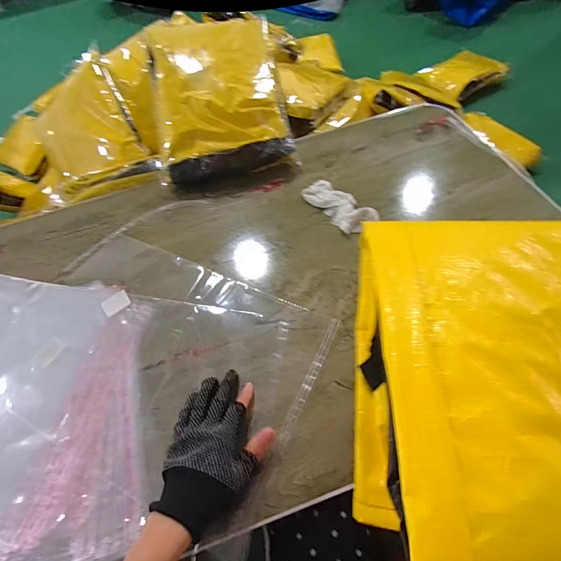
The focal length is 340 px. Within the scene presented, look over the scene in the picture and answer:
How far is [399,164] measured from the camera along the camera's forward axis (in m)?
0.650

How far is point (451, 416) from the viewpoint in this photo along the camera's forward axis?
25.3 centimetres

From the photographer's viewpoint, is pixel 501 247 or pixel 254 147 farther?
pixel 254 147

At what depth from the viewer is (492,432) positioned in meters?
0.247

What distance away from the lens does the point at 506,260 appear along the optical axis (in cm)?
34.1

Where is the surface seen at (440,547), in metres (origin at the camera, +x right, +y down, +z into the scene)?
(0.103, 0.172, 0.217)

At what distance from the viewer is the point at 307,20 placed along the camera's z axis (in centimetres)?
199.2

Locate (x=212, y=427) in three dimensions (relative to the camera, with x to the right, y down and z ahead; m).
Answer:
(-0.077, 0.166, 0.381)

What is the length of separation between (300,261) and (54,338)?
390 millimetres

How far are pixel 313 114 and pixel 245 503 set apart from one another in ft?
2.558

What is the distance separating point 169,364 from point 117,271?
190mm

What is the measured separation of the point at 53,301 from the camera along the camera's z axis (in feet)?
1.734

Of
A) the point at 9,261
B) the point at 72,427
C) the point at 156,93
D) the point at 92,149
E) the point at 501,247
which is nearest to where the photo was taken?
the point at 501,247

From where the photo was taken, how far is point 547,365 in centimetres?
27.9

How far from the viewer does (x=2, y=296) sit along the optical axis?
0.541 m

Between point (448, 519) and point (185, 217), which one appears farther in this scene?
point (185, 217)

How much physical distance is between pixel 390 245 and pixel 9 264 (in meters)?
0.632

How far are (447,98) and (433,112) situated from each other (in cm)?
82.1

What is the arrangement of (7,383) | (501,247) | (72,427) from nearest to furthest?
(501,247) < (72,427) < (7,383)

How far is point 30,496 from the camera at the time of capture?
1.271ft

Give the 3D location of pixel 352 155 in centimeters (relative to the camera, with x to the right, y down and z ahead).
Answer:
(14.4, -24.9, 66.8)

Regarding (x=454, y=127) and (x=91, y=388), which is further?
(x=454, y=127)

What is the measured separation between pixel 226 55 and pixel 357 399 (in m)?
0.657
